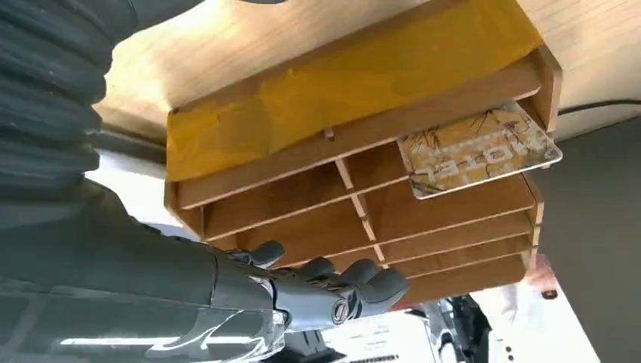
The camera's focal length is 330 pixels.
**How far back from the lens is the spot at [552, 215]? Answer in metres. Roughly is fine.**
The depth of the spot at [552, 215] is 0.33 m.

